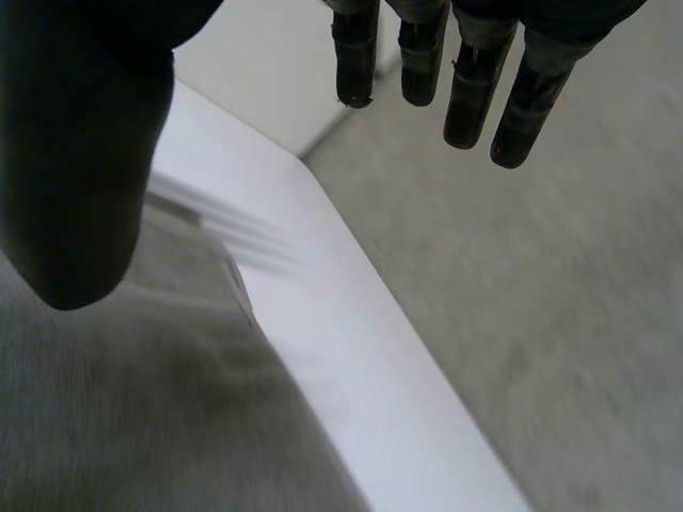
The actual distance between the surface at (x=301, y=210) and the surface at (x=272, y=286) is close to 264 millimeters.
The range from the camera to the surface at (x=467, y=362) is 651 millimeters.
The actual distance between the surface at (x=590, y=470) and the surface at (x=361, y=191) is close to 579 millimeters.
The range from the camera to the surface at (x=510, y=194) is 674 millimeters.
Given the surface at (x=361, y=191) and the surface at (x=272, y=286), the farther one from the lens is the surface at (x=361, y=191).
From the viewpoint of this photo, the surface at (x=590, y=470) is 533 millimeters away.
